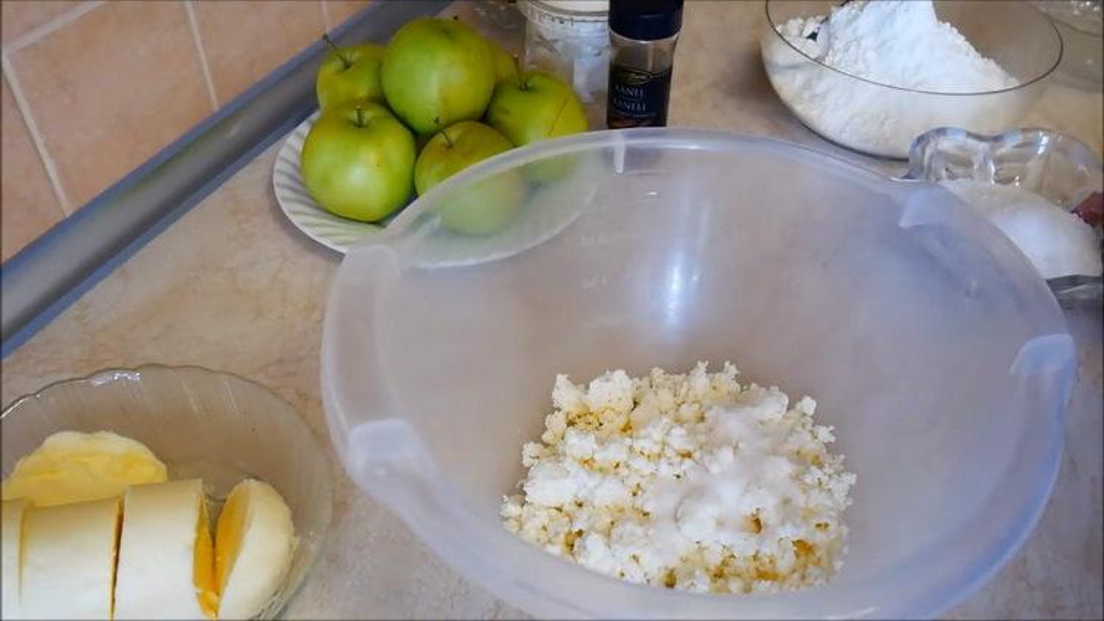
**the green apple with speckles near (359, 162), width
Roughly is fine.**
72 millimeters wide.

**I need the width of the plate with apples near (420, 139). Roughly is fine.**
Approximately 191 millimeters.

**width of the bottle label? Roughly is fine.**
That'd be about 46 millimeters.

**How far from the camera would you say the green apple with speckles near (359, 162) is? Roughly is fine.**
898 millimeters from the camera.

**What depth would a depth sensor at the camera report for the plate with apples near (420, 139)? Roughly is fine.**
944 millimeters.

